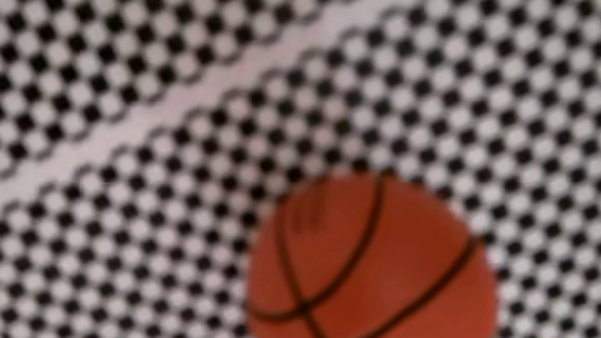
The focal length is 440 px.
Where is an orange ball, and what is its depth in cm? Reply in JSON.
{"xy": [372, 296], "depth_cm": 8.2}
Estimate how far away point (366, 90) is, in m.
0.129
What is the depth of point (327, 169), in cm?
13.6
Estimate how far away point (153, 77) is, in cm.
12.9
